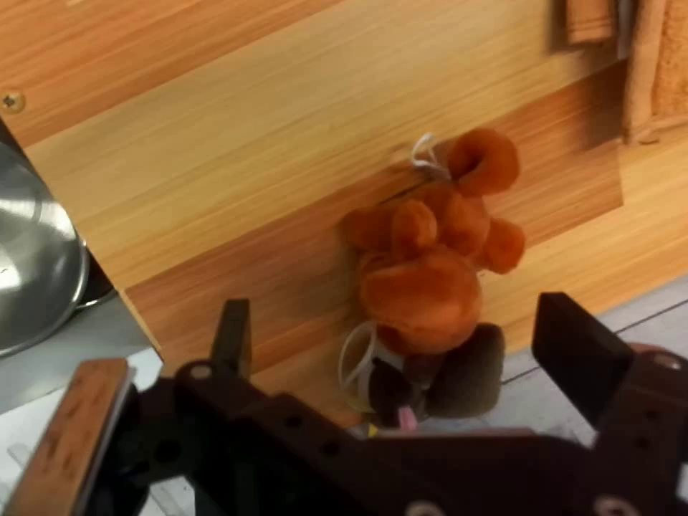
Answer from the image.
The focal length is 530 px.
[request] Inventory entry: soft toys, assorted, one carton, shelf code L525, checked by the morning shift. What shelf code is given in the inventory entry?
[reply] The shelf code is L525.
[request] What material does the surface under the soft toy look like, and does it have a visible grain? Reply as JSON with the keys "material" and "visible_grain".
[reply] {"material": "wood", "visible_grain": true}
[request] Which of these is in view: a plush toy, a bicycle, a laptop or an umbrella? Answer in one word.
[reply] Plush
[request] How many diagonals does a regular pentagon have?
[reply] A regular pentagon has five diagonals.
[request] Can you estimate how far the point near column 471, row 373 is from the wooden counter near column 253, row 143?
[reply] ~11.8 cm.
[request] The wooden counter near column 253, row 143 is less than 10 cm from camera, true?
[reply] No.
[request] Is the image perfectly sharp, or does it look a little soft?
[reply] The image looks a little soft rather than perfectly sharp.
